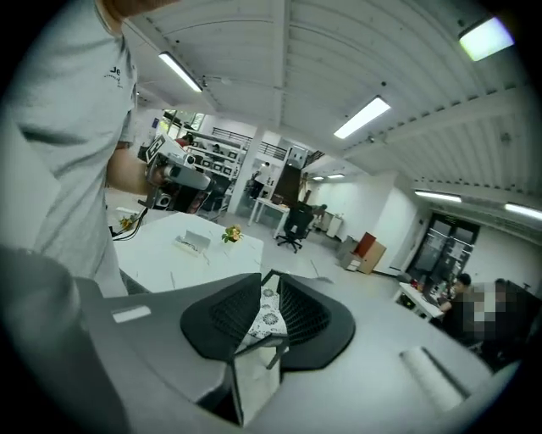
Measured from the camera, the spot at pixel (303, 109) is 2.21m away.
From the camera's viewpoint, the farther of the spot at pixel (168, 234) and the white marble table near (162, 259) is the spot at pixel (168, 234).
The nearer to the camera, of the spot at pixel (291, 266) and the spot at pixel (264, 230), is the spot at pixel (291, 266).
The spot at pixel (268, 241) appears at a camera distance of 2.81m.
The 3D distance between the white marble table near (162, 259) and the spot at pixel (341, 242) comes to 4.42m.
